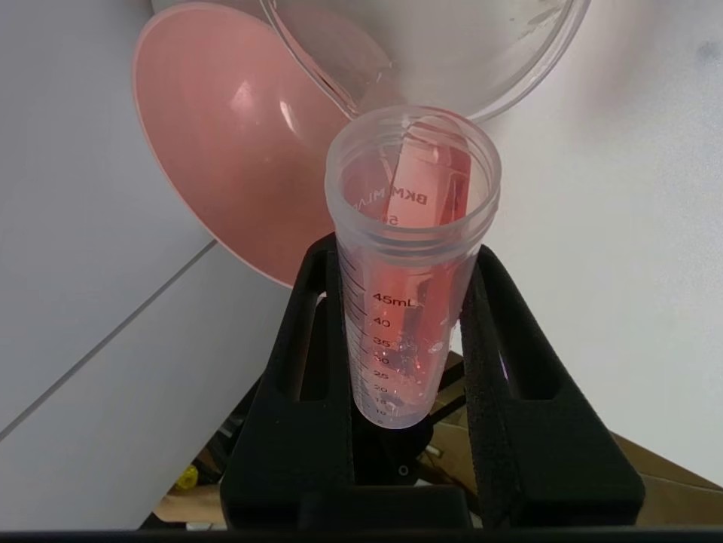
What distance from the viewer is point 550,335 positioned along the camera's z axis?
1.011 feet

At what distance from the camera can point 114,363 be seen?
39.5 centimetres

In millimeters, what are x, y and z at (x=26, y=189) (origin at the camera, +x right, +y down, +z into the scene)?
(-190, -47, 273)

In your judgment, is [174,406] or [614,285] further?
[174,406]

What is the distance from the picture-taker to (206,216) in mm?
279

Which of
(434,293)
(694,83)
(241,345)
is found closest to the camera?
(434,293)

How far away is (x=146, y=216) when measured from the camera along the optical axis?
359mm

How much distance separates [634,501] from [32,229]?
0.326 meters

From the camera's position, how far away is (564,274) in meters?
0.270

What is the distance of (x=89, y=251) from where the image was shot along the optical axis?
32.9 cm

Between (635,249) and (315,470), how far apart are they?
8.73 inches

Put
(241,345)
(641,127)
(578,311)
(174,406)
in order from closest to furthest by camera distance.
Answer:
(641,127) → (578,311) → (174,406) → (241,345)

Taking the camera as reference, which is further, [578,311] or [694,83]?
[578,311]

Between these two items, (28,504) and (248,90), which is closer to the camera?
(248,90)

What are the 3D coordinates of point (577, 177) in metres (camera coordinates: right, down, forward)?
(0.101, -0.044, 0.227)

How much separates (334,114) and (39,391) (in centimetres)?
28.4

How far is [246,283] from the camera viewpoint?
51.8cm

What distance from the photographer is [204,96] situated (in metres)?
0.257

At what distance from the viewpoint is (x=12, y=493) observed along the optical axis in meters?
0.359

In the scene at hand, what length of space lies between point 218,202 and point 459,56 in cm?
15.3

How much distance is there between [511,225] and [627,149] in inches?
2.89

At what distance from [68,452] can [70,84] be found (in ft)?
0.949

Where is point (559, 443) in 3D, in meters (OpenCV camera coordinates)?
(0.029, 0.025, 0.070)
